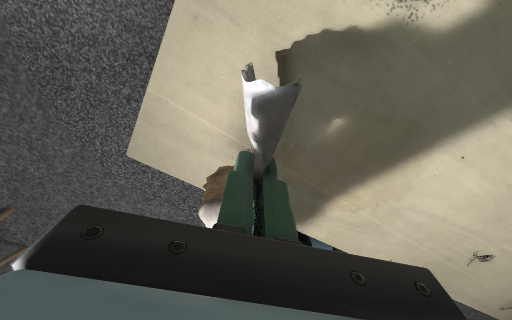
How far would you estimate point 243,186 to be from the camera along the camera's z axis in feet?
0.355

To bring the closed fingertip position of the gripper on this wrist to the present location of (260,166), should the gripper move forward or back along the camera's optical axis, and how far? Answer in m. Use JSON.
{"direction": "back", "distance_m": 0.032}

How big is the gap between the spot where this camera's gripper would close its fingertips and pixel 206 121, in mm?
95

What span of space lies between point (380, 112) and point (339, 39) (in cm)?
8.2

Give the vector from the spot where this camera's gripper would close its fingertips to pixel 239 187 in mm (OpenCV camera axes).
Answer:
(-7, 10, -46)

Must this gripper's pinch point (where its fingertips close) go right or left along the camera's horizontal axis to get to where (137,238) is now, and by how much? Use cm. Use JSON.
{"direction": "left", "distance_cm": 2.9}

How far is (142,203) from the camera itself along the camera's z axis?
1.215 metres

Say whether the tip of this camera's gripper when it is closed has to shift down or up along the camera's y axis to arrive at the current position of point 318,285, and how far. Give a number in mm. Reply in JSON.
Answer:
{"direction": "down", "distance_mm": 29}

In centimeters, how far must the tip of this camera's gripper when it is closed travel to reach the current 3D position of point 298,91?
6.2

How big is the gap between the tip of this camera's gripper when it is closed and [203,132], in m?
0.097

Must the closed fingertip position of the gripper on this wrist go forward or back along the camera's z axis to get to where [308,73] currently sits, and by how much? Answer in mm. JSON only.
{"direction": "forward", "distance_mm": 47}

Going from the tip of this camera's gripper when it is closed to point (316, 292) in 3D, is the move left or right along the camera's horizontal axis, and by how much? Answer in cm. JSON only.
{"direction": "right", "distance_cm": 1.6}

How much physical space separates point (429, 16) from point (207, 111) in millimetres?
207

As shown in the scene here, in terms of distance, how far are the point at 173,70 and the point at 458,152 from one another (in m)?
0.307

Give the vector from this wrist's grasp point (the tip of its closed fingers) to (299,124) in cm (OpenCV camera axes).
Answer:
(4.6, -4.0, 7.0)

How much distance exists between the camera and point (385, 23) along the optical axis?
18.2 cm

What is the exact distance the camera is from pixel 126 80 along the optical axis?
0.914 m

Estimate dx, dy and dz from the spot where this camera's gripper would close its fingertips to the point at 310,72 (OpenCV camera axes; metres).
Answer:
(0.051, -0.084, 0.047)

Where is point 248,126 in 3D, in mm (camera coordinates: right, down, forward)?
(-4, -19, 122)

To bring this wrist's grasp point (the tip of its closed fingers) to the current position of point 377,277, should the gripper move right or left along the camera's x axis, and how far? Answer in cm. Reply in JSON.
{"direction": "right", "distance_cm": 3.7}
